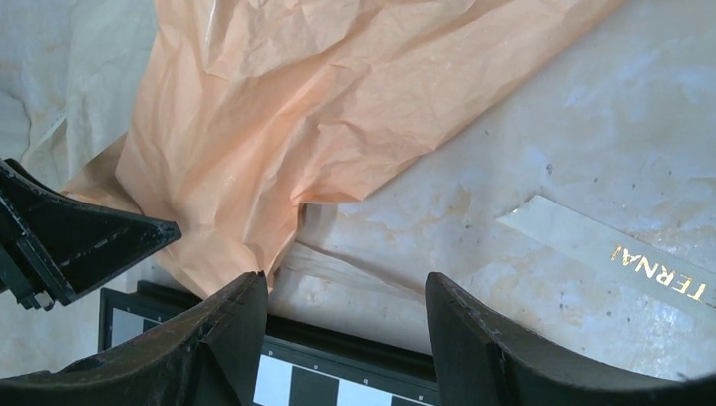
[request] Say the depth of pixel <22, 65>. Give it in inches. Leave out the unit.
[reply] 18.3
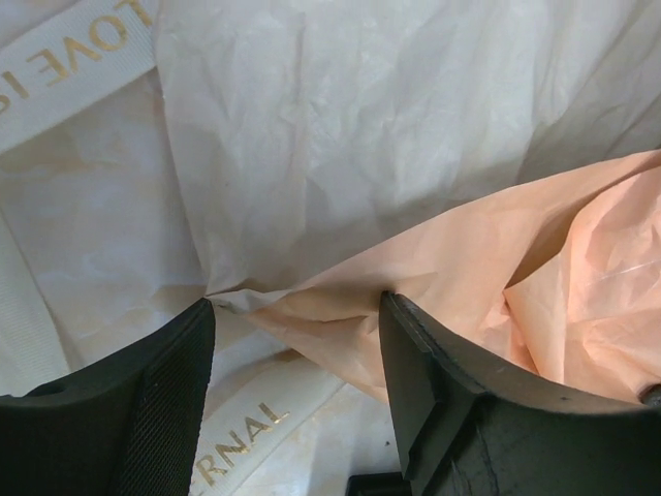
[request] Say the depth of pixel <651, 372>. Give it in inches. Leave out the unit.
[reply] 8.2
